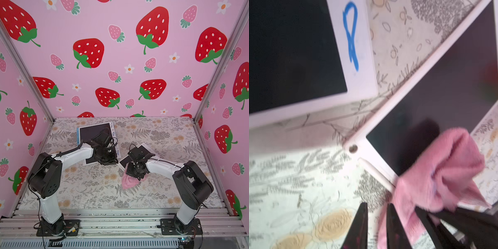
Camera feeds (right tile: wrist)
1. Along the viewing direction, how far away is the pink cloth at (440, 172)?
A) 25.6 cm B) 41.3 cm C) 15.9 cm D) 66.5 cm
C
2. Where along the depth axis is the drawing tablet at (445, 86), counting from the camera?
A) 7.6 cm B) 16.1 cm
B
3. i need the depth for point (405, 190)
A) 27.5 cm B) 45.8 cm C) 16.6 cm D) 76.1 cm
C
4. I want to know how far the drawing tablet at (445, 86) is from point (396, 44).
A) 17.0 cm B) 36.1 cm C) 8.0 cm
C
